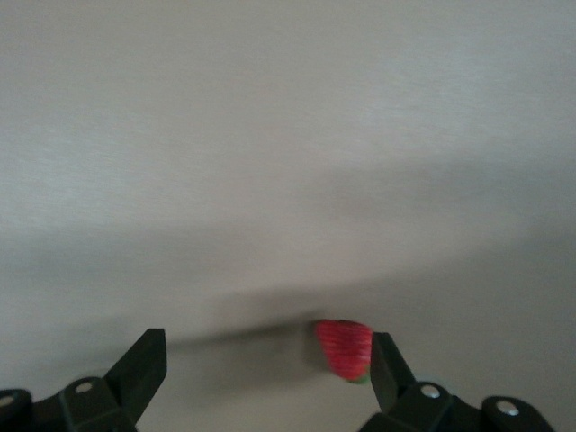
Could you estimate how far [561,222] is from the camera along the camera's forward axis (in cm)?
20.0

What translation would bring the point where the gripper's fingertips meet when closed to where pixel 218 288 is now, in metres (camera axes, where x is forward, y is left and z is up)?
(0.034, 0.031, 0.023)

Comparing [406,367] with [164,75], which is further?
[164,75]

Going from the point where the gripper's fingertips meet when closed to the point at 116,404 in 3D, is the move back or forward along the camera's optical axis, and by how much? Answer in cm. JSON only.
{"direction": "back", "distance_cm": 7.4}

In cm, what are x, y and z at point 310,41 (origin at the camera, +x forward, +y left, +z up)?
(18.6, -1.0, 9.5)

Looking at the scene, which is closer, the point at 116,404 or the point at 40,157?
the point at 116,404

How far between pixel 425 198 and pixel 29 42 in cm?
22.8

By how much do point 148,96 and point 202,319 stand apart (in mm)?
127

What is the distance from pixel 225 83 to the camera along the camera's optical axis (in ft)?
0.612

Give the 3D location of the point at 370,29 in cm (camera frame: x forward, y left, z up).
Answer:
(18.6, -4.3, 10.2)

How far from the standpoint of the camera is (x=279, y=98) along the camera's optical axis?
0.188 meters

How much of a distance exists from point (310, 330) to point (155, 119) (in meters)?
0.147

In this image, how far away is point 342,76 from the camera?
7.41 inches

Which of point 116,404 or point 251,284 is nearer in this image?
point 116,404

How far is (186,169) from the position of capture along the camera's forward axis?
0.191 meters

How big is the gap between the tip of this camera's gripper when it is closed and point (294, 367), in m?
0.049

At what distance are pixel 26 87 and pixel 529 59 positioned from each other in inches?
10.72

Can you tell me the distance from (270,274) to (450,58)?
15.5 cm

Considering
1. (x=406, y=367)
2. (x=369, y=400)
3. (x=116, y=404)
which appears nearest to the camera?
(x=116, y=404)

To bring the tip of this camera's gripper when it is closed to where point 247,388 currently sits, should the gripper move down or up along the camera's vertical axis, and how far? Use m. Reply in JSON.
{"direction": "down", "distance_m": 0.038}

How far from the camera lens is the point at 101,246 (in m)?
0.194

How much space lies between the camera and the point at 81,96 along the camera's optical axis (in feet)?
0.607

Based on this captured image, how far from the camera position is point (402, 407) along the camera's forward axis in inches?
3.79

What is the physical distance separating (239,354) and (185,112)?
14.0cm

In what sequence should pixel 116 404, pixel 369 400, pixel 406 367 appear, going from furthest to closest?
1. pixel 369 400
2. pixel 406 367
3. pixel 116 404

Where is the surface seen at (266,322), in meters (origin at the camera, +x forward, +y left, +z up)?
(0.202, 0.014, -0.059)

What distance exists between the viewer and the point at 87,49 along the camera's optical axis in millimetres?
182
